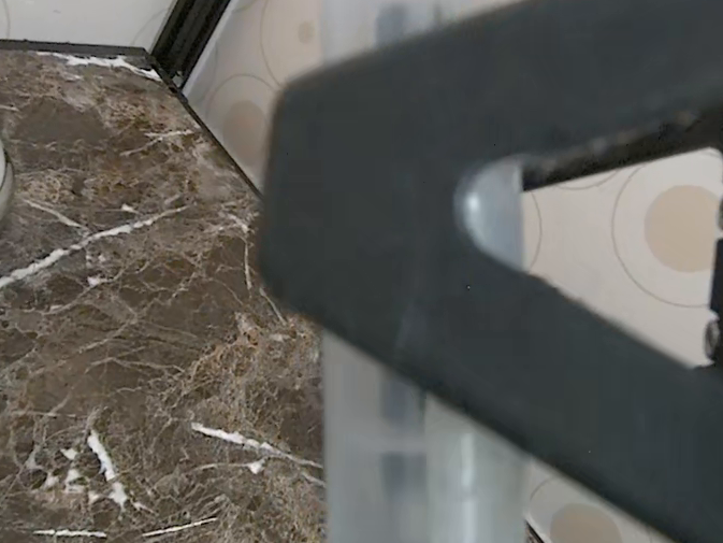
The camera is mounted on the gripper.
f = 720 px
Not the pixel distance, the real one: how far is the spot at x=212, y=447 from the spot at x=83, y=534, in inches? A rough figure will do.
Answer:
approx 3 in
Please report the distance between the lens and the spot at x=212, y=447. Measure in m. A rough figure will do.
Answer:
That's 0.41 m.
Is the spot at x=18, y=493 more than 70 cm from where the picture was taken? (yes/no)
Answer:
No
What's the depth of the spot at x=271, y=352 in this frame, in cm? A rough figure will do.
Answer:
I'd estimate 48 cm.
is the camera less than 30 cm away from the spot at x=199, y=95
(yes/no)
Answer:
No
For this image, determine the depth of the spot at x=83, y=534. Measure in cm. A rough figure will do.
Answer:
It's about 34 cm away.
